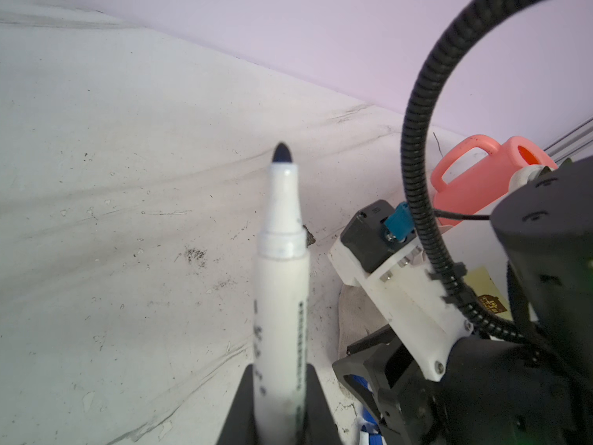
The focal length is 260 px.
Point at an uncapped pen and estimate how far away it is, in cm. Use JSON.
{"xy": [281, 284], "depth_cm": 5.8}
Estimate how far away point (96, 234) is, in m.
0.230
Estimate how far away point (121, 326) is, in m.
0.207
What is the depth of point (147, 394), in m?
0.195
